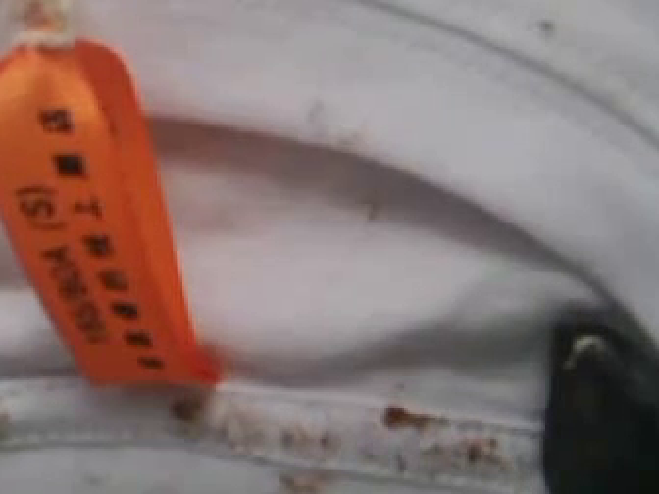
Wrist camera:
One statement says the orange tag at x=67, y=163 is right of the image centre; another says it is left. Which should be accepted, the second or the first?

the second

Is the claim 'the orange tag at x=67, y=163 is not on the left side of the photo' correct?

no

